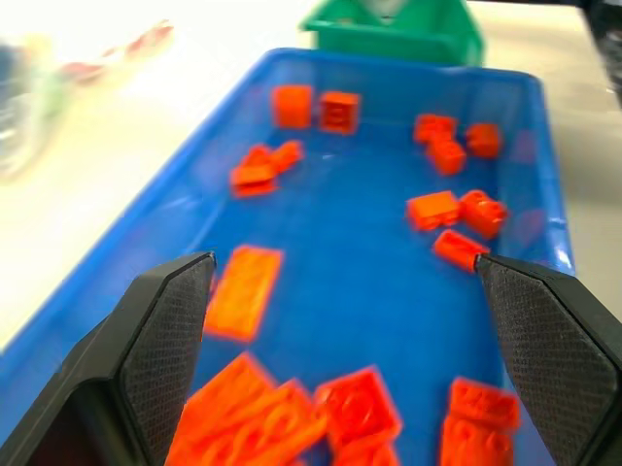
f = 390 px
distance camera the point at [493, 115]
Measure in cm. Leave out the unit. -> 32.3
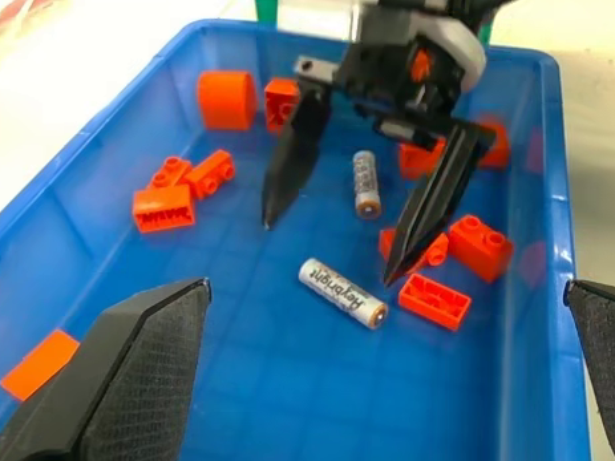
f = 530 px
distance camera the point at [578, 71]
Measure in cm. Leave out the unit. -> 41.7
